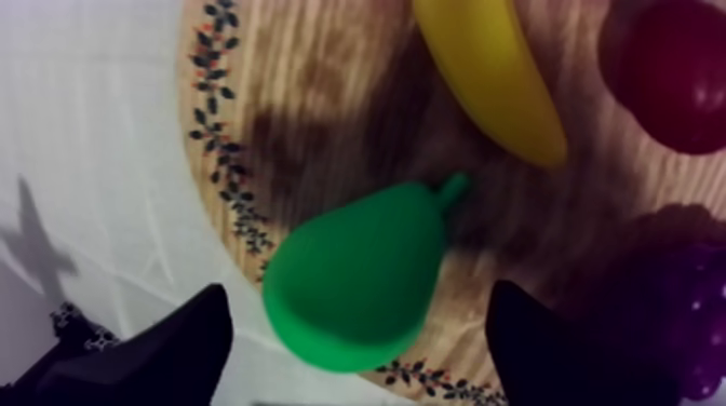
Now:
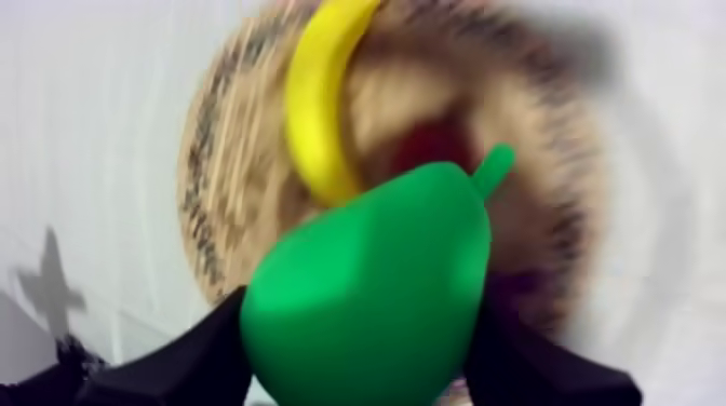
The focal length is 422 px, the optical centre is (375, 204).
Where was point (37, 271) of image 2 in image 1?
[18, 229]
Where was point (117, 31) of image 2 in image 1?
out of view
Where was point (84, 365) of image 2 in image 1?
[87, 345]
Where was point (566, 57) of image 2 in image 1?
out of view
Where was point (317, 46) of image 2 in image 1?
out of view
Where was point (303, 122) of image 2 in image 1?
out of view
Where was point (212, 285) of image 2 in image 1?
[246, 255]
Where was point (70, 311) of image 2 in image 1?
[61, 274]
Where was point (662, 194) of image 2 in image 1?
out of view
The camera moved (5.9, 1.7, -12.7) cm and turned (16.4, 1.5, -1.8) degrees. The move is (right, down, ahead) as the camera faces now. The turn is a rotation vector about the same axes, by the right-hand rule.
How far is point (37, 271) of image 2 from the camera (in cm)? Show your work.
Same point in image 1: (18, 229)
Lens distortion: too large to triangulate
Depth by eye ≈ 44.8 cm
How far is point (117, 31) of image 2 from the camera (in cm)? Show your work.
Same point in image 1: out of view, so can't triangulate
Depth by eye ≈ 33.1 cm
